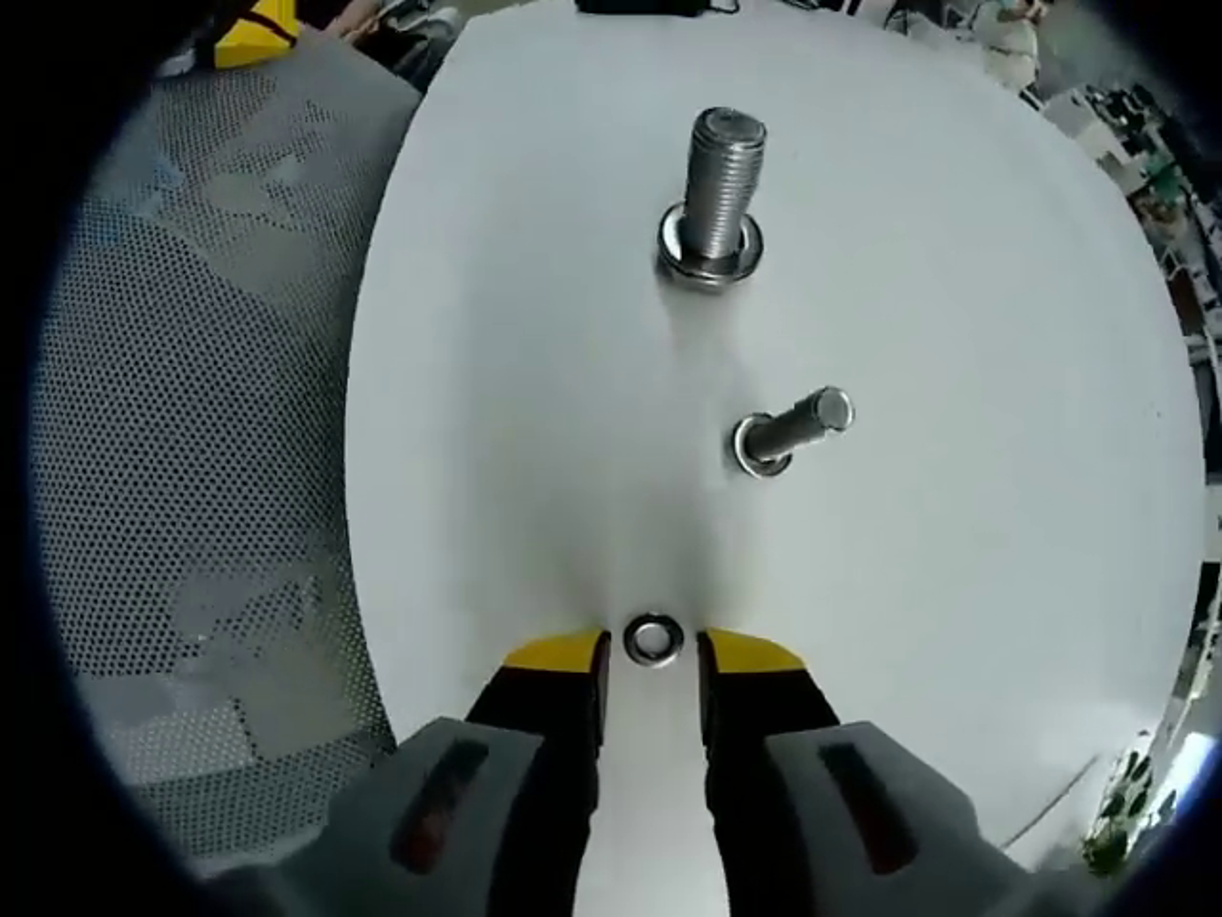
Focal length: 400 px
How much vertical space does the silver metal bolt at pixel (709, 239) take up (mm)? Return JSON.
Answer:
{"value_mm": 68}
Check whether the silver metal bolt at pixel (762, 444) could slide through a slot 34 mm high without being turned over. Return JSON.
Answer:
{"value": false}
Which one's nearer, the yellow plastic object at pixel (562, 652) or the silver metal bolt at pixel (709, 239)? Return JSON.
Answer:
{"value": "yellow plastic object"}
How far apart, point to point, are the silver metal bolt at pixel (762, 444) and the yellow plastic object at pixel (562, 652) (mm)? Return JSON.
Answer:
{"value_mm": 77}
